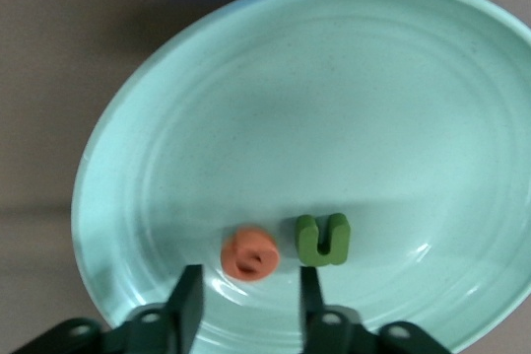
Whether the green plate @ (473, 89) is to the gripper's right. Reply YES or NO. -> YES.
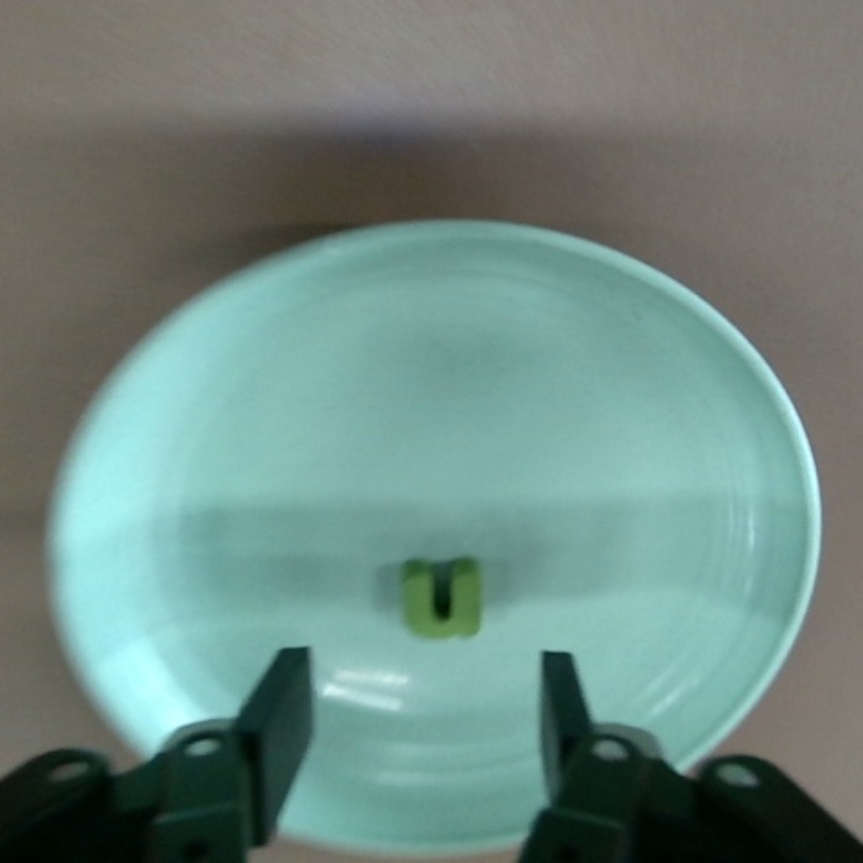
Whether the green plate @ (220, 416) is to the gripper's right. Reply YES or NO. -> NO.
